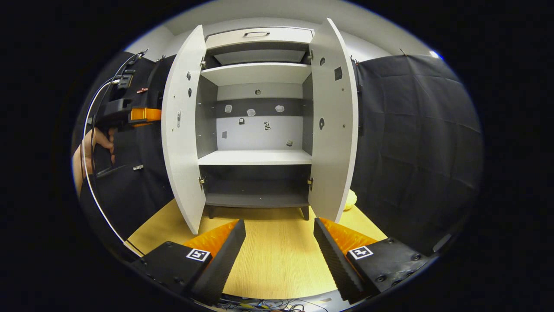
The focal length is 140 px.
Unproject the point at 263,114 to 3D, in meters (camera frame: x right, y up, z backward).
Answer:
(-0.075, 0.259, -0.671)

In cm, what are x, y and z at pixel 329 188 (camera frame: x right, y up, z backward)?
(13.6, -8.8, -34.3)

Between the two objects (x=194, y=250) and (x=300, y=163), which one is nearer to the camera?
(x=194, y=250)

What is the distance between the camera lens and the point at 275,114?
67.5cm

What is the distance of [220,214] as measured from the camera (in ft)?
1.886

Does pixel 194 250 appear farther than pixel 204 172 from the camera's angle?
No

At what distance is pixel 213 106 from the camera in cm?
60.0

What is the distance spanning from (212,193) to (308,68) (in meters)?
0.753

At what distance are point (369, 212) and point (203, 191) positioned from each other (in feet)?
3.800

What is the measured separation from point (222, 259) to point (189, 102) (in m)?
0.496

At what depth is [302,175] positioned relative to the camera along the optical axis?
0.673 metres

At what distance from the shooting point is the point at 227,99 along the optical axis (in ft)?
2.075

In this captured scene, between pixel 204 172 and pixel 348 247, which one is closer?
pixel 348 247

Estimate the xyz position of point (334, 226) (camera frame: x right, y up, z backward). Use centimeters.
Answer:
(5.5, -7.4, -11.2)

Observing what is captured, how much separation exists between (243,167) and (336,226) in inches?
25.96

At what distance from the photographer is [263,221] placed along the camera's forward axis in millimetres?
551

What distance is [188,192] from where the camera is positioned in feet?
1.159

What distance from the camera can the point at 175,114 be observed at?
274 mm

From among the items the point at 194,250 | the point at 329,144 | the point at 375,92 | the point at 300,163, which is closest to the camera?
the point at 194,250

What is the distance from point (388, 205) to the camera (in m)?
0.721

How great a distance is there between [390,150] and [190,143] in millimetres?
1137

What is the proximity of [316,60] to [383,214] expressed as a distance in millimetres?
1166

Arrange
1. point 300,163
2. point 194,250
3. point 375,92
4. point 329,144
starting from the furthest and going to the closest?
point 375,92 > point 300,163 > point 329,144 > point 194,250
